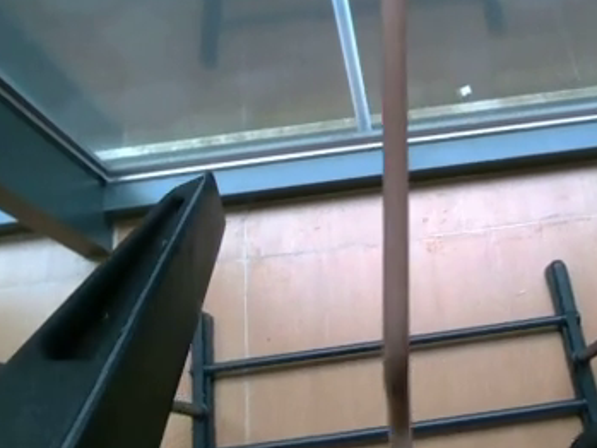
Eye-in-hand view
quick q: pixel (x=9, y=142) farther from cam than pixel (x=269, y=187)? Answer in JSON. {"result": false}
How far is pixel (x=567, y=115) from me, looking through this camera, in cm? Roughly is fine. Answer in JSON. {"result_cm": 119}
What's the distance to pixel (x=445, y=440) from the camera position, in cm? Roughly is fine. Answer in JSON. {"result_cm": 104}
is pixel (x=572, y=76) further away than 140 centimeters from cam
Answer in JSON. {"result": false}
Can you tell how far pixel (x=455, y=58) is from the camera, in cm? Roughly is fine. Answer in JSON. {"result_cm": 103}
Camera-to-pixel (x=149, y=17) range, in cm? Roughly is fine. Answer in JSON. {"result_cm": 94}
